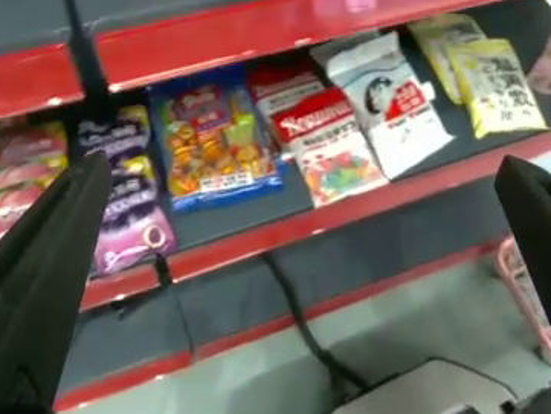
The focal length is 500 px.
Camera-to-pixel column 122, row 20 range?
Approximately 321 millimeters.
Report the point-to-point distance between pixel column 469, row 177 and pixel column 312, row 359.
Approximately 520 millimeters.
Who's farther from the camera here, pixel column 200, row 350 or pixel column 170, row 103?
Pixel column 200, row 350.
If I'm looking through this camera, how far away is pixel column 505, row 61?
Approximately 829 millimeters.
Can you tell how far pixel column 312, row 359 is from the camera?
Approximately 1077 millimeters.
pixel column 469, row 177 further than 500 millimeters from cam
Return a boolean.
True
